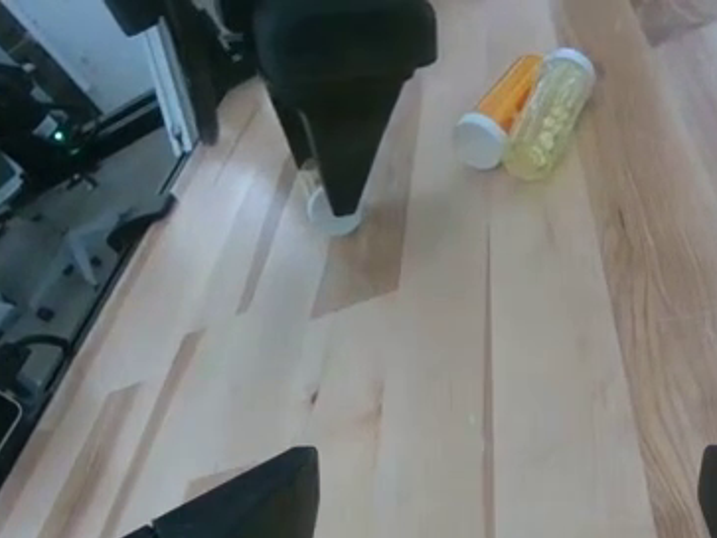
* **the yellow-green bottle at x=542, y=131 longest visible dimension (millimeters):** 67
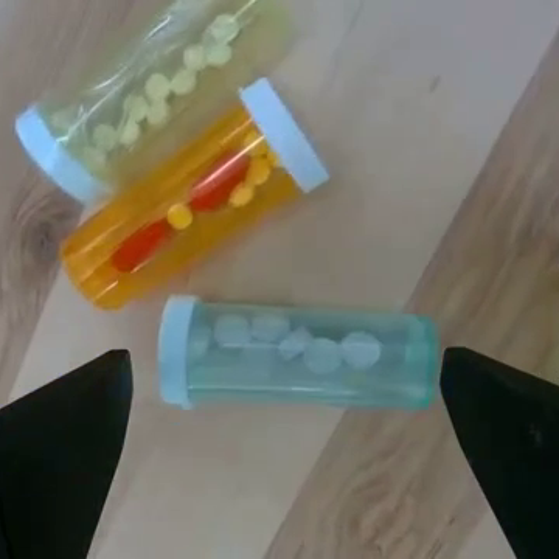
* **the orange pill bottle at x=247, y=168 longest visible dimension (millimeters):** 63
